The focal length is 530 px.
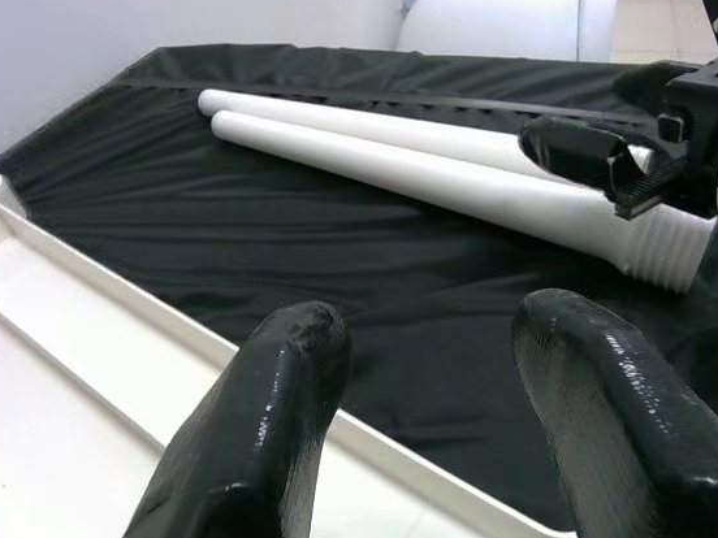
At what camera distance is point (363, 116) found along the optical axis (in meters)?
0.428

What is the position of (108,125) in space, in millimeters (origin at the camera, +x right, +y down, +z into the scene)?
(-262, -150, 565)

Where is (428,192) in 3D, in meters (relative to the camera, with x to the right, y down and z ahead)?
(0.048, -0.052, 0.364)

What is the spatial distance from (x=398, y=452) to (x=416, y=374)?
6.3 centimetres

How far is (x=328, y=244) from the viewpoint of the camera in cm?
37.0

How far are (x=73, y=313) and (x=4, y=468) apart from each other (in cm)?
10.2

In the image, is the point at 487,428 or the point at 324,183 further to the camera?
the point at 324,183

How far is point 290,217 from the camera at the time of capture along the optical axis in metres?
0.404

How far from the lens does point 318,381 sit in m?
0.078

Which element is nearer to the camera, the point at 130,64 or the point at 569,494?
the point at 569,494

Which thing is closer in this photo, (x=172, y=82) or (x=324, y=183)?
(x=324, y=183)

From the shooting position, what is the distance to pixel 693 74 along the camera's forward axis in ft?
0.706

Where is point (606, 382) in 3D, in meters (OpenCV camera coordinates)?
(0.031, 0.014, 0.065)

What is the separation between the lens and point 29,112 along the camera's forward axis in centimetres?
51.6

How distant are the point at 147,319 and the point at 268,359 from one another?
28.4cm

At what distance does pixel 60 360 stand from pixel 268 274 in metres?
0.131

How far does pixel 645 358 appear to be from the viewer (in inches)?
2.62

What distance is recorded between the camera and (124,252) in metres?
0.411

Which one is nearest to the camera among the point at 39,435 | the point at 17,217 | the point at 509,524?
the point at 509,524

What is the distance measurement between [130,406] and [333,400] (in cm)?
23.4

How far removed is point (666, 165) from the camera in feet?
0.777

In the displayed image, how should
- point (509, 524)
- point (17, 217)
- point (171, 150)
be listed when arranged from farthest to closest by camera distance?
1. point (171, 150)
2. point (17, 217)
3. point (509, 524)

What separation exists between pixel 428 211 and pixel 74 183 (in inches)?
13.72
